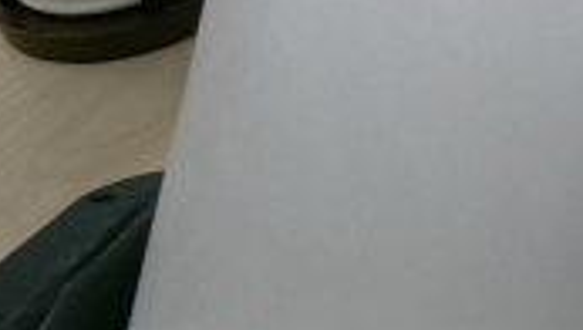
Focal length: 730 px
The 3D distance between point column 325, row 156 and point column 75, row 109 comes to 22.7 cm.
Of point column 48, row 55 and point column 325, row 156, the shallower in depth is point column 325, row 156.
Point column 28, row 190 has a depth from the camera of 24.2 cm.
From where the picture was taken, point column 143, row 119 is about 25.6 cm away.
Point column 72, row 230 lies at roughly 8.4 cm from the camera.
